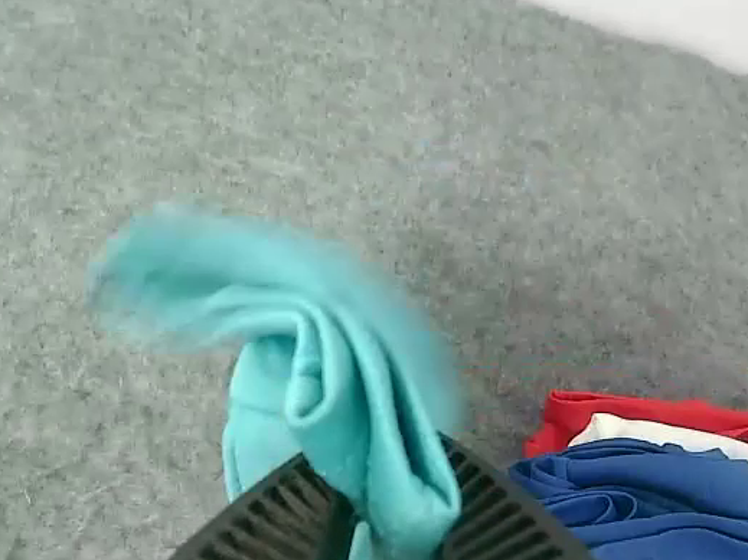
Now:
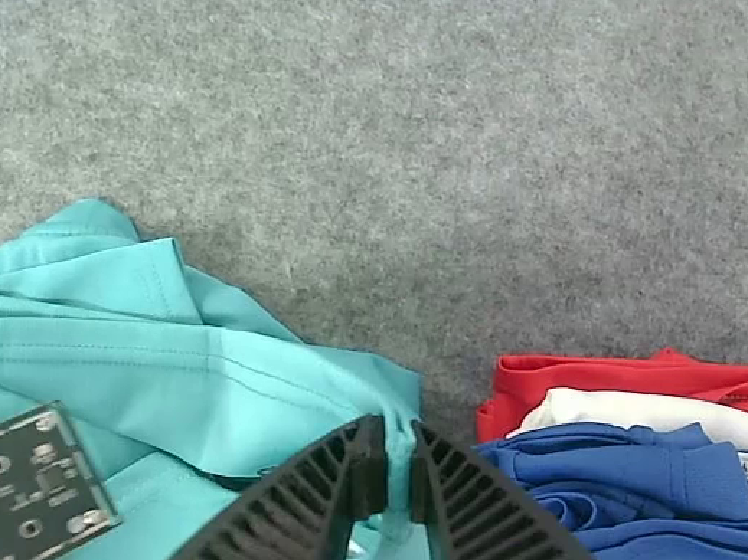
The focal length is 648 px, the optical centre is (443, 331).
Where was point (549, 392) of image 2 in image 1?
[594, 417]
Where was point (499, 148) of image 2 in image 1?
[550, 230]
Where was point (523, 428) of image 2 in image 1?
[572, 444]
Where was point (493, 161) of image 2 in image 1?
[545, 239]
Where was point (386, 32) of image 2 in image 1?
[464, 134]
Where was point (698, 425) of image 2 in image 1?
[719, 450]
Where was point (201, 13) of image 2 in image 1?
[322, 111]
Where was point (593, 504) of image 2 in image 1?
[634, 500]
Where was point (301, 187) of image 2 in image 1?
[389, 246]
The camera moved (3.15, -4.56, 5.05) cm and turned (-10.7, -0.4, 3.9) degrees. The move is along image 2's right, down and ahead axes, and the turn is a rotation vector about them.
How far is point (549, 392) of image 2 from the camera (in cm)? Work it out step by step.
In image 1: (594, 417)
Lens distortion: small
With the camera's turn undone = (594, 417) rotated by (10.7, 0.4, -3.9) degrees = (599, 285)
Shift in y = 285 - 392 = -107 px
Pixels from centre = 285 - 331 = -46 px
Depth = (focal length × move down - pixels from centre × move ahead) / shift = (648 × (-4.56) - (-46) × 5.05) / (-107) = (-2954.88 - (-232.3)) / (-107) = -2722.58 / (-107) = 25.4 cm
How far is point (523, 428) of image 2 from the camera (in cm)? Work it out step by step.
In image 1: (572, 444)
Lens distortion: small
With the camera's turn undone = (572, 444) rotated by (10.7, 0.4, -3.9) degrees = (578, 313)
Shift in y = 313 - 428 = -115 px
Pixels from centre = 313 - 331 = -18 px
Depth = (focal length × move down - pixels from centre × move ahead) / shift = (648 × (-4.56) - (-18) × 5.05) / (-115) = (-2954.88 - (-90.9)) / (-115) = -2863.98 / (-115) = 24.9 cm
